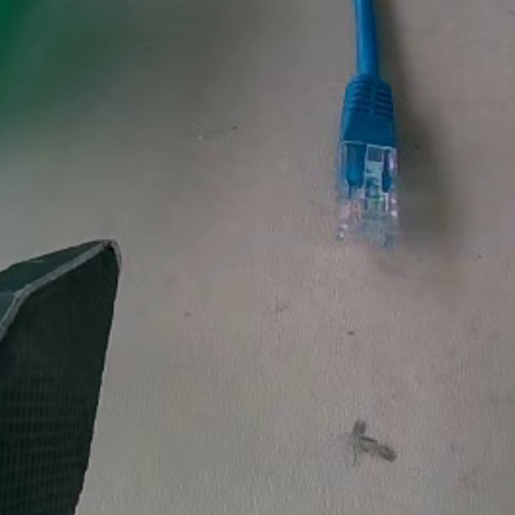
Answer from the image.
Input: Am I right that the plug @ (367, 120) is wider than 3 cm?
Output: no
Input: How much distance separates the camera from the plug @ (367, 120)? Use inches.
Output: 6.4 in
